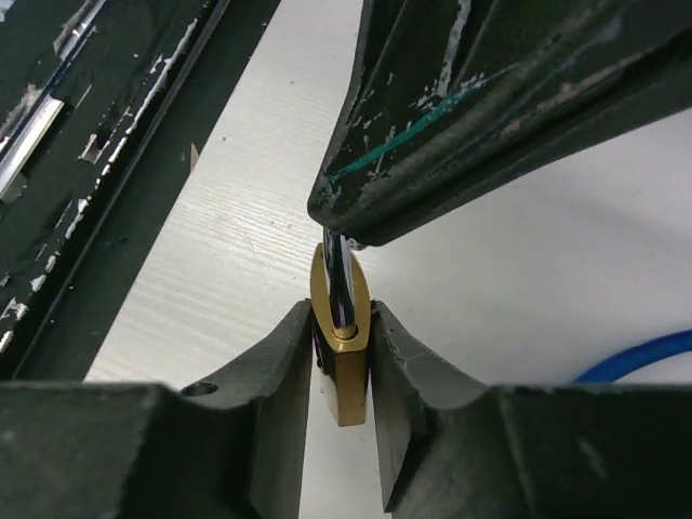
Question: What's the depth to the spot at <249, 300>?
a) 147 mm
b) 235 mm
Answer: b)

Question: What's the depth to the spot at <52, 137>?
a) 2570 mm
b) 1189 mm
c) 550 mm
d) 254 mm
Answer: d)

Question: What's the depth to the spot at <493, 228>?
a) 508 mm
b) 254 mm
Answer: b)

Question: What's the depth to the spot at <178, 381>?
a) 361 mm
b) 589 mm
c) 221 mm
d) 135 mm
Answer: c)

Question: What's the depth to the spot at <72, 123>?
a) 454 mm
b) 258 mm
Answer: b)

